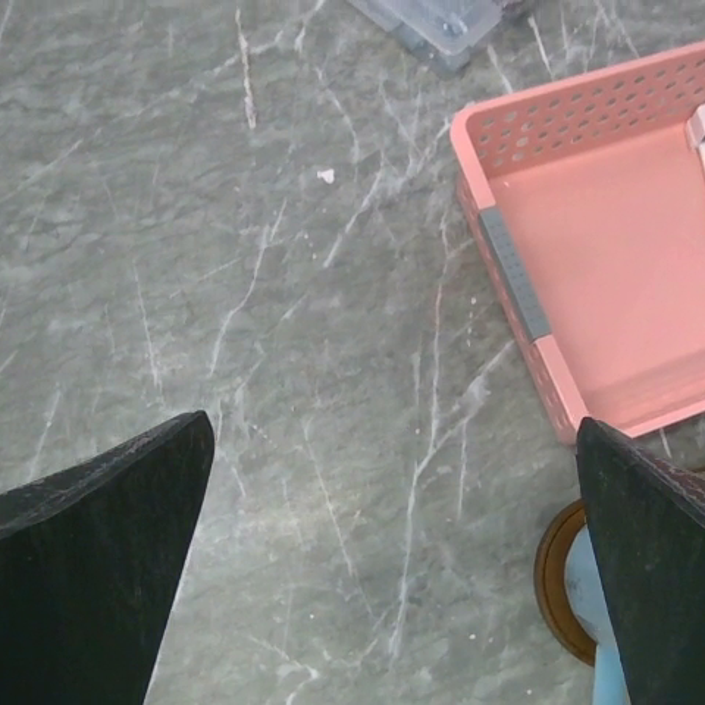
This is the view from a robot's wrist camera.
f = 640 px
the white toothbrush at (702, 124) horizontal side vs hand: right
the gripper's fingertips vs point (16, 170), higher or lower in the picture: lower
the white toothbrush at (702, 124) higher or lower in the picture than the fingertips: higher
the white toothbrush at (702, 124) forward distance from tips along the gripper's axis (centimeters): 33.1
